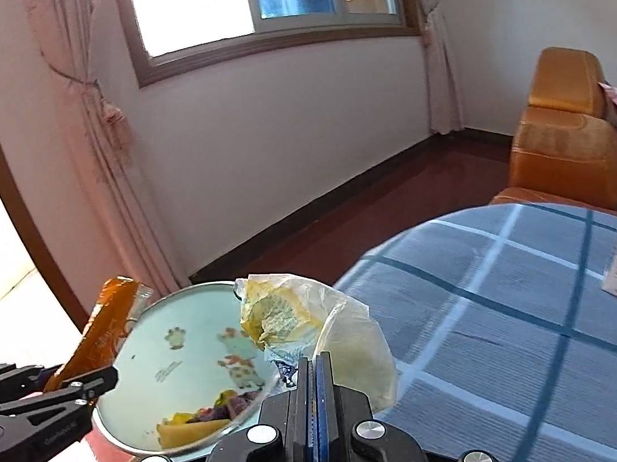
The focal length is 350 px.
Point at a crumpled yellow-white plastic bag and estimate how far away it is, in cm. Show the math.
Pixel: (306, 308)
Edge pixels: (240, 308), (395, 363)
Size in the image = √((395 − 240)² + (363 − 308)²) = 164 px
Actual size ≈ 7.7 cm
Depth = focal length × actual size ÷ size in the image = 350 × 7.7 ÷ 164 = 16.4 cm
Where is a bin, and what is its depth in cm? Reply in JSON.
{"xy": [178, 342], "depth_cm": 42.5}
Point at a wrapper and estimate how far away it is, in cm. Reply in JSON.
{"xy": [104, 331], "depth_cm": 23.7}
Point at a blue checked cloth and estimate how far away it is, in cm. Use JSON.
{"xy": [537, 336], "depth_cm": 25.2}
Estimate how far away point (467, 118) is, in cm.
219.3
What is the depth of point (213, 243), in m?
1.372
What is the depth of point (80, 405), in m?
0.152
